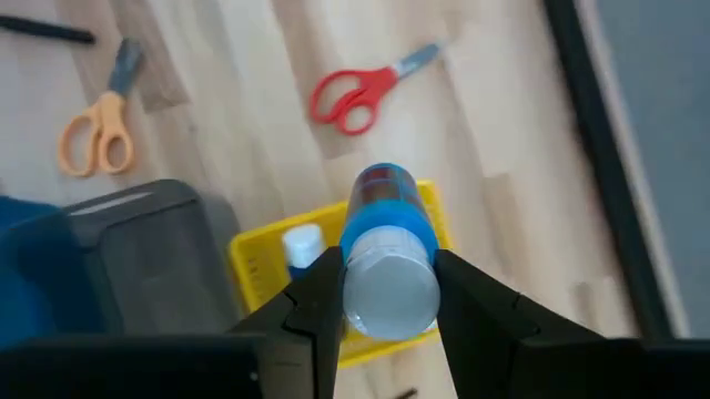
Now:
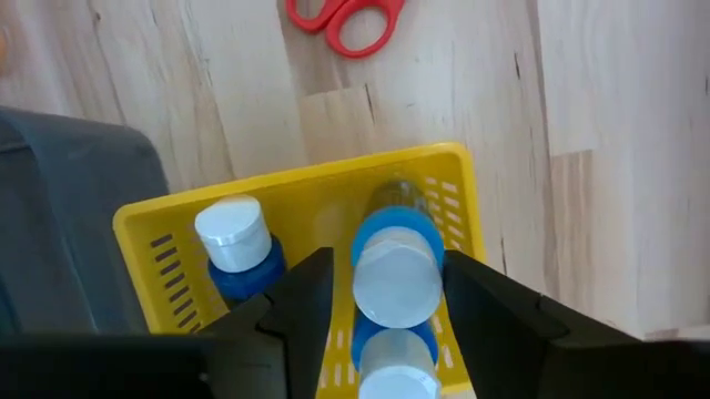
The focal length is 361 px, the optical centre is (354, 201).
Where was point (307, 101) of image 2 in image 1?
[329, 163]
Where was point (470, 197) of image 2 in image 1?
[435, 203]
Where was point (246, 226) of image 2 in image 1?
[314, 239]
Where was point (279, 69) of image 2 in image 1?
[308, 147]
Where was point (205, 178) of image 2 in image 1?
[266, 221]
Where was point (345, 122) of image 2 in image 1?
[353, 174]
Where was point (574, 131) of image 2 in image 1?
[493, 161]
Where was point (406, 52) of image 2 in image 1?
[385, 128]
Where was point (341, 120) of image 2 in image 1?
[350, 173]
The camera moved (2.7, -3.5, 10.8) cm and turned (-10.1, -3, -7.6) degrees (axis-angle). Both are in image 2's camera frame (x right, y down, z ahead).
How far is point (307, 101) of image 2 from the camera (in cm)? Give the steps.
Same point in image 1: (329, 163)
Lens distortion: small
With the camera's turn undone = (329, 163) rotated by (10.1, 3, 7.6) degrees = (357, 95)
Shift in x = 357 - 307 = 50 px
Pixels from centre = 357 - 354 = 3 px
Depth = (focal length * move right - pixels from centre * move ahead) / shift = (361 * 2.7 - 3 * 10.8) / 50 = (974.7 - 32.4) / 50 = 942.3 / 50 = 18.8 cm
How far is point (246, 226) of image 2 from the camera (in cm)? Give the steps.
Same point in image 1: (314, 239)
Lens distortion: small
With the camera's turn undone = (314, 239) rotated by (10.1, 3, 7.6) degrees = (333, 171)
Shift in x = 333 - 246 = 87 px
Pixels from centre = 333 - 354 = -21 px
Depth = (focal length * move right - pixels from centre * move ahead) / shift = (361 * 2.7 - (-21) * 10.8) / 87 = (974.7 - (-226.8)) / 87 = 1201.5 / 87 = 13.8 cm
